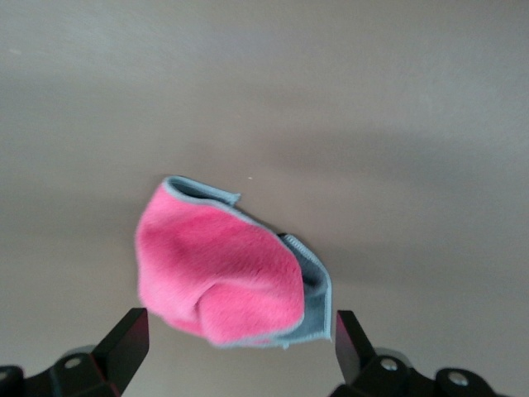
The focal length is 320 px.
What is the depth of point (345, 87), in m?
0.232
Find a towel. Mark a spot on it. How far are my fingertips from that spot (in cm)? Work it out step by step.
Where the fingertips would meet: pixel (245, 316), depth ~ 16.4 cm
Towel: pixel (230, 283), depth ~ 21.9 cm
Ahead = object depth - fingertip depth = 21.9 - 16.4 = 5.5 cm
Right of the fingertips ~ -1.4 cm
Down from the fingertips ~ -0.3 cm
Straight-line distance = sqrt(ahead**2 + right**2 + down**2) = sqrt(5.5**2 + (-1.4)**2 + (-0.3)**2) = 5.7 cm
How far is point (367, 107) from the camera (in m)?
0.236
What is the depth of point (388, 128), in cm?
24.1
